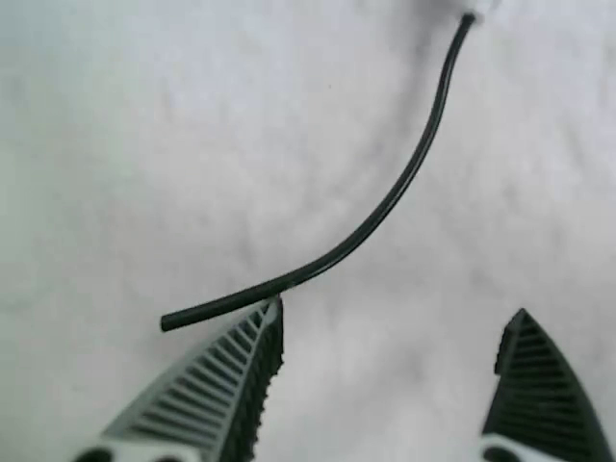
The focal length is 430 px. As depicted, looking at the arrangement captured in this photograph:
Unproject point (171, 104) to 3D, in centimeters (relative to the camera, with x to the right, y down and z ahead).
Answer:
(-4.4, -4.1, 14.2)

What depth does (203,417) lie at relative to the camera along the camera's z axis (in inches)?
3.29

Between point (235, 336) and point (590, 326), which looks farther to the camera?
point (590, 326)

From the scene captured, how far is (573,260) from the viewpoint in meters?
0.150

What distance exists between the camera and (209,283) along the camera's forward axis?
142 mm

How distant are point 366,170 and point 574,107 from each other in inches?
2.90

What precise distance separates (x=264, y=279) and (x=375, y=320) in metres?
0.043

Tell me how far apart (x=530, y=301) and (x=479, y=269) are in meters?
0.021

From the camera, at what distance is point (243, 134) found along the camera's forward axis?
146 millimetres

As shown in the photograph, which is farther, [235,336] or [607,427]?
[607,427]

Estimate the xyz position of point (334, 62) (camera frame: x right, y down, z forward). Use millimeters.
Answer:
(9, -56, 147)

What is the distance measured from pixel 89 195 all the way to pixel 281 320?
7.7 centimetres

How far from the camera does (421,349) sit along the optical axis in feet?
0.505

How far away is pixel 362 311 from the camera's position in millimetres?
154

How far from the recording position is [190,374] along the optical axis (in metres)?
0.092

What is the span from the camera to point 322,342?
155 mm

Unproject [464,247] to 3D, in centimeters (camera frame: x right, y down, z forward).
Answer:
(5.5, 0.6, 15.2)

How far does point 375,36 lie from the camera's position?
0.146 metres

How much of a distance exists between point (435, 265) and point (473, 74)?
6.6 cm

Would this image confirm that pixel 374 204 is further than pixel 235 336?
Yes
